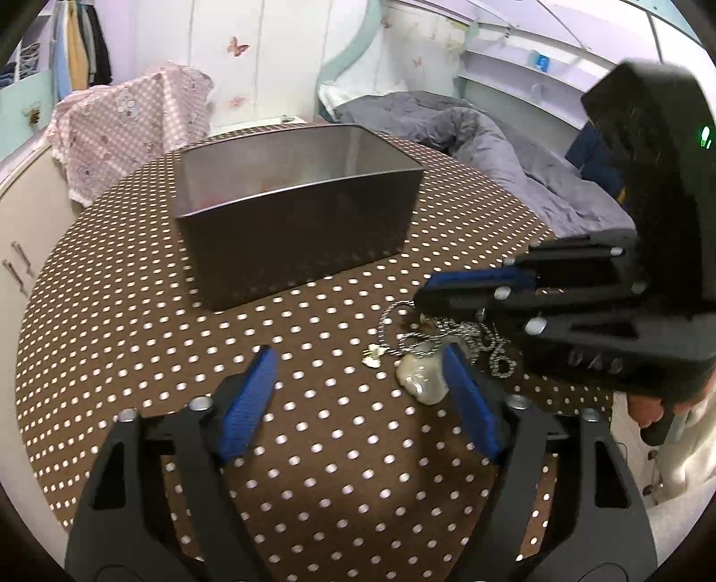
<question>What's the z-distance of the surface at (534, 105) from the camera? Round it.</question>
<answer>Maybe 121 cm.</answer>
<question>Please compare the surface at (243, 468) and the surface at (212, 180) and say which is nearer to the camera.</question>
<answer>Closer: the surface at (243, 468)</answer>
<question>How far is the surface at (499, 98) from the surface at (243, 468)? Round it.</question>
<answer>Best guess: 217 cm.</answer>
<question>Range to the surface at (499, 98)? Round it.</question>
<answer>It's roughly 145 cm from the lens.</answer>
<question>For this image, determine the depth of the surface at (273, 441). Round it.</question>
<answer>Somewhere near 10 cm.</answer>
<question>Between the surface at (355, 215) and the surface at (311, 115), what's the distance? Round it.</question>
<answer>The distance is about 170 cm.</answer>
